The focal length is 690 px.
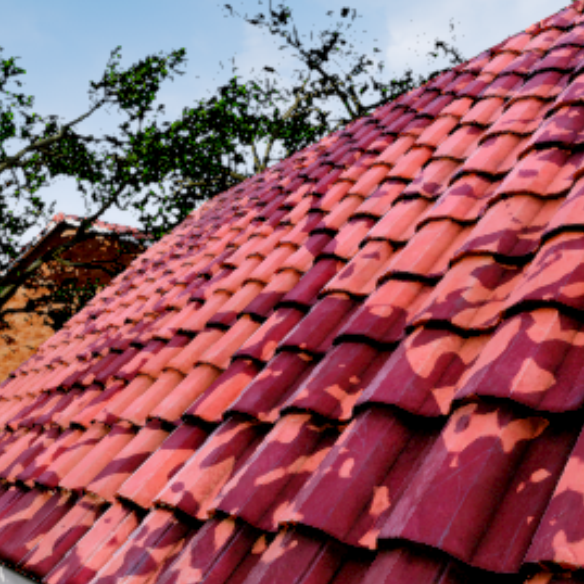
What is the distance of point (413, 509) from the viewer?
2203mm

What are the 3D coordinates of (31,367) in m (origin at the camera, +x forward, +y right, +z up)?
(9.65, -3.47, -0.94)

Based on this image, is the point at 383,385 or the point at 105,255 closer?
the point at 383,385

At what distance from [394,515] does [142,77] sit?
21.3 metres

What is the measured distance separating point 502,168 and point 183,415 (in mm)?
2437

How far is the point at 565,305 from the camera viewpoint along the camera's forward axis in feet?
8.44

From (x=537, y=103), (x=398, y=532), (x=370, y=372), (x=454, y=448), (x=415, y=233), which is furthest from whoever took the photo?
(x=537, y=103)

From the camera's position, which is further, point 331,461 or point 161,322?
point 161,322

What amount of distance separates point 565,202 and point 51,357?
7.61m

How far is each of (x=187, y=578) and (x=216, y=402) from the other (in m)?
1.39

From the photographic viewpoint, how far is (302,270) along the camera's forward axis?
523cm

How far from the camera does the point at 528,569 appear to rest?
1833 millimetres

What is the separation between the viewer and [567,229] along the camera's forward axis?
2.93 metres

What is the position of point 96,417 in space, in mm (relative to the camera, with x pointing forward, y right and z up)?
(5370, -1435, -889)

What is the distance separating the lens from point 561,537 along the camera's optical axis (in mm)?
1765

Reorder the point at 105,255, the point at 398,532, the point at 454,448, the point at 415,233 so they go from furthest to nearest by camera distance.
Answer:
the point at 105,255
the point at 415,233
the point at 454,448
the point at 398,532

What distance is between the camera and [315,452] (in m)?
3.10

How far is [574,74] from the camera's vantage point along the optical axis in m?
4.46

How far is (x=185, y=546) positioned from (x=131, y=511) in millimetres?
643

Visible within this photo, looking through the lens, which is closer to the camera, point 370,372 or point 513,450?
point 513,450

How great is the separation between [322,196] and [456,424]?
4.60 m

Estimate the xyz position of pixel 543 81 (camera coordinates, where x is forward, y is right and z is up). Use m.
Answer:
(4.85, 1.84, 1.55)

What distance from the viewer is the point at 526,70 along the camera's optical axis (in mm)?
5625
